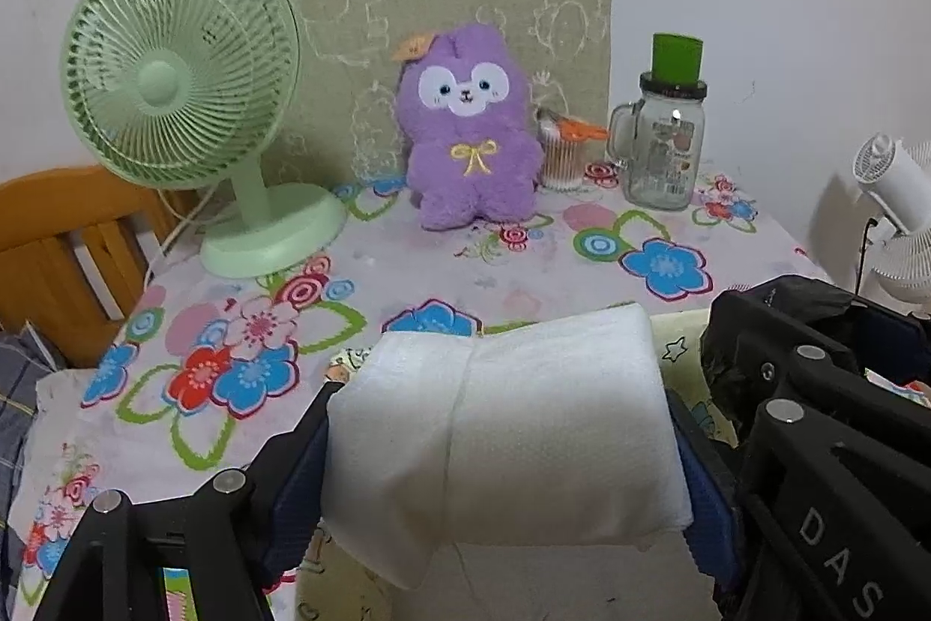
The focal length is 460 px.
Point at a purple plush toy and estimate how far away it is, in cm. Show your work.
Position in the image: (463, 97)
Opposite edges: (408, 136), (526, 117)
Apparent size = √((526 - 408)² + (136 - 117)²) = 120 px
Physical size ≈ 12.1 cm
Distance = focal length · physical size / apparent size = 460 · 12.1 / 120 = 46.4 cm
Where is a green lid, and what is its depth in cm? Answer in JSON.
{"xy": [676, 53], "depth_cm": 38.8}
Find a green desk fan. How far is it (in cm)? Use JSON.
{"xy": [181, 53], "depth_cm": 24.4}
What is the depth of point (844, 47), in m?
0.513
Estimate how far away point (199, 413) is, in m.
0.274
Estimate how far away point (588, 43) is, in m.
0.501
